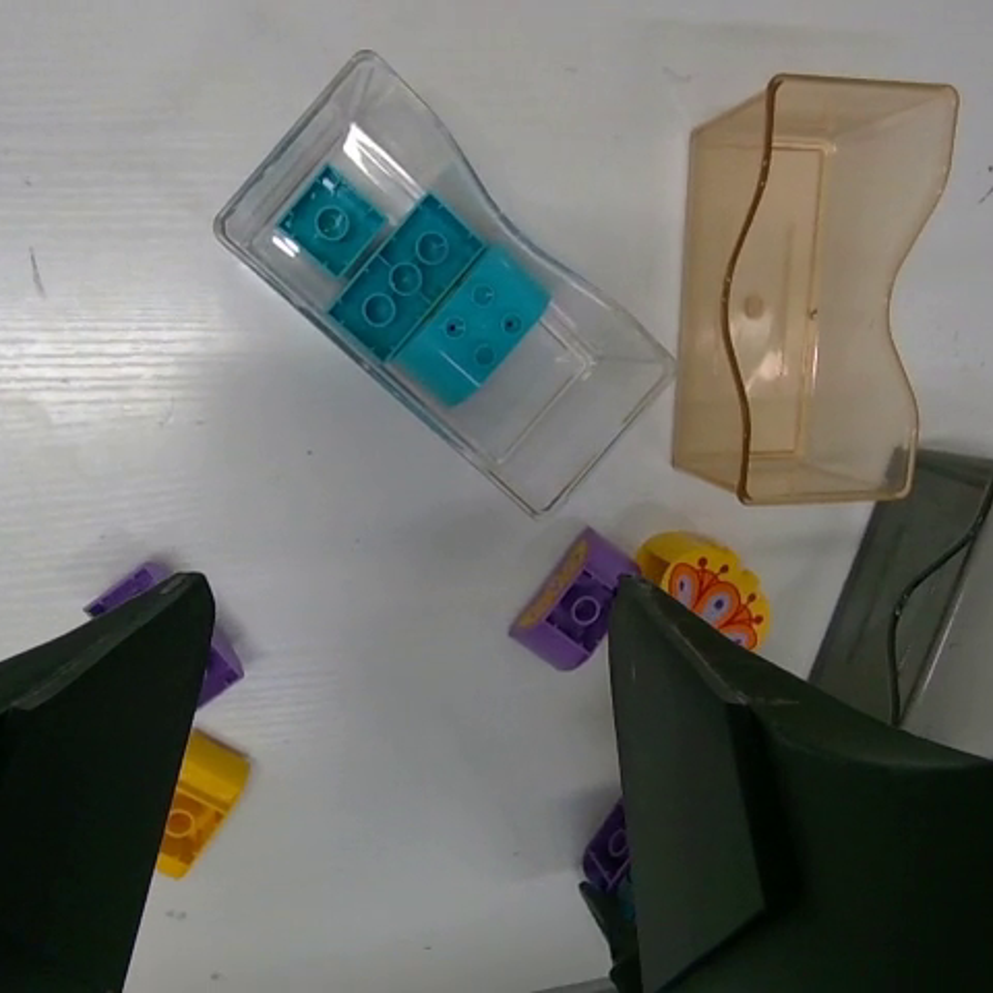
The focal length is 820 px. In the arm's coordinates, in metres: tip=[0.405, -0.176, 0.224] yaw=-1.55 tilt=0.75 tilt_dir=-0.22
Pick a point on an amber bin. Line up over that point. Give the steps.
Amber bin: at (820, 176)
Spot straight below the gripper: (309, 466)
Offset right in the image ≈ 0.234 m
Offset up in the image ≈ 0.129 m
Image right, in the arm's axes = (cos(yaw), sin(yaw)) = (cos(-1.55), sin(-1.55)) = (0.021, -1.000)
Image up, in the arm's axes = (-sin(yaw), cos(yaw)) = (1.000, 0.021)
Move = offset right × image right + offset up × image up = 0.234 × (0.021, -1.000) + 0.129 × (1.000, 0.021) = (0.134, -0.231) m
Goal = tip + move = (0.405, -0.176) + (0.134, -0.231) = (0.539, -0.407) m
Distance to move = √(0.134² + (-0.231)²) = 0.267 m
Lined up already (within 0.02 m)? 0.267 ≥ 0.02, so no
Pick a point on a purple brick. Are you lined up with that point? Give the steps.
Purple brick: at (557, 625)
Spot straight below the gripper: (309, 466)
Offset right in the image ≈ 0.110 m
Offset up in the image ≈ -0.073 m
Image right, in the arm's axes = (cos(yaw), sin(yaw)) = (cos(-1.55), sin(-1.55)) = (0.021, -1.000)
Image up, in the arm's axes = (-sin(yaw), cos(yaw)) = (1.000, 0.021)
Move = offset right × image right + offset up × image up = 0.110 × (0.021, -1.000) + (-0.073) × (1.000, 0.021) = (-0.071, -0.112) m
Goal = tip + move = (0.405, -0.176) + (-0.071, -0.112) = (0.334, -0.288) m
Distance to move = √((-0.071)² + (-0.112)²) = 0.133 m
Lined up (within 0.02 m)? 0.133 ≥ 0.02, so no
